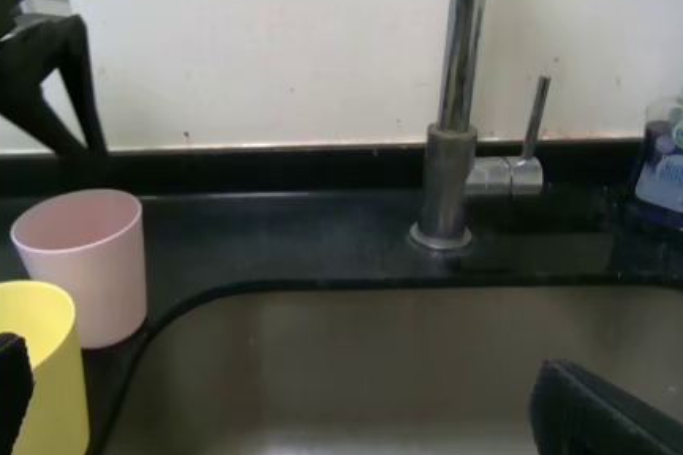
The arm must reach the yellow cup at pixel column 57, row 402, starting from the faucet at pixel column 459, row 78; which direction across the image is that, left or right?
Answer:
Left
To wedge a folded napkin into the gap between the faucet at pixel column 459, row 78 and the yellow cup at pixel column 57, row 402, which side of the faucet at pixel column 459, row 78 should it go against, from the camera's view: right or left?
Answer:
Left
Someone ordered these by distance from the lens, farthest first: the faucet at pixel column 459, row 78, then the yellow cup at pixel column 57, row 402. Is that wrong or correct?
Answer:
Correct
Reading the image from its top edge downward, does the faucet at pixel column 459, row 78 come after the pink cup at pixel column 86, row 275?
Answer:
No
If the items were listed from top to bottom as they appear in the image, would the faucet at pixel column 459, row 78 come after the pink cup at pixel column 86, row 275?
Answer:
No
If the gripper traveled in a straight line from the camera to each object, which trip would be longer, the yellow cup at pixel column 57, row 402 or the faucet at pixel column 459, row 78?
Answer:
The faucet
